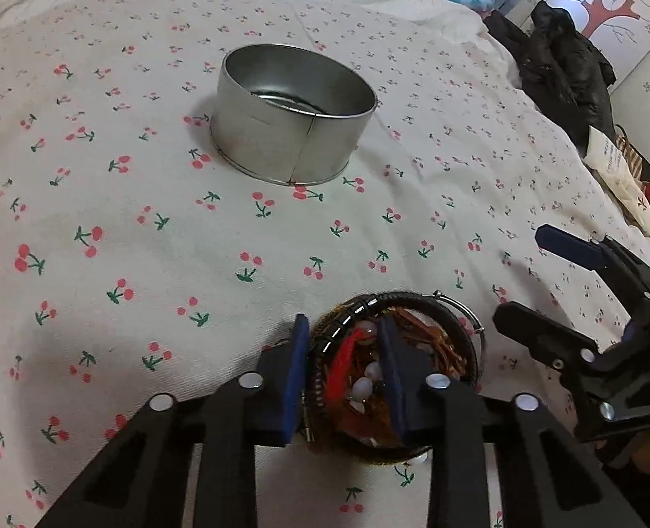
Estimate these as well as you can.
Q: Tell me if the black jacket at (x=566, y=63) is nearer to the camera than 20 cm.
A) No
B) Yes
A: A) No
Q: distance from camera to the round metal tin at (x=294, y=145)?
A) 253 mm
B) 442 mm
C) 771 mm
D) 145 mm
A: D) 145 mm
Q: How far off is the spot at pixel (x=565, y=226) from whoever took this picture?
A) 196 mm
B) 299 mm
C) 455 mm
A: B) 299 mm
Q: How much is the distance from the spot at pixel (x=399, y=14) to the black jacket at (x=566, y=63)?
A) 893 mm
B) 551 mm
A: B) 551 mm
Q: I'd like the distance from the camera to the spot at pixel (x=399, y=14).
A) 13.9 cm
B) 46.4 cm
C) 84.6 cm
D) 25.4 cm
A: B) 46.4 cm
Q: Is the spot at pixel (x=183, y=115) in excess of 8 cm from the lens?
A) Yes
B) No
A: A) Yes
